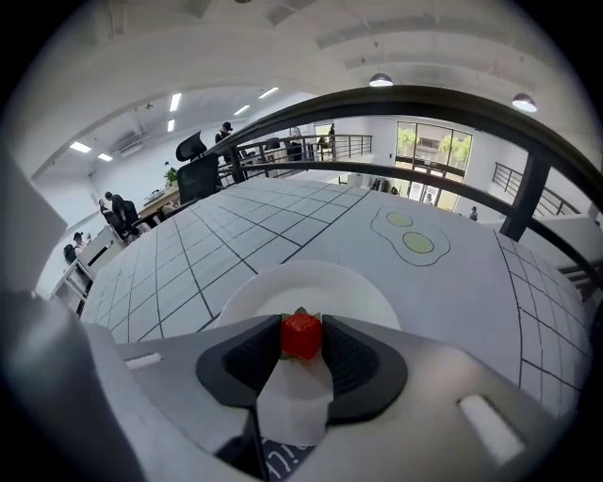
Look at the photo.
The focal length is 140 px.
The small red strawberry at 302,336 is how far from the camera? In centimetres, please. 8.8 centimetres
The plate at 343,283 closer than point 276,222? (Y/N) Y
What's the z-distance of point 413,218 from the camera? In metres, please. 0.210 metres
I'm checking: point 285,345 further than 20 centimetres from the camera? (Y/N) N
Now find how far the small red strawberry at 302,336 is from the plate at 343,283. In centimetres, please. 6.3 centimetres
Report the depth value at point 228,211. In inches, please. 13.5 inches
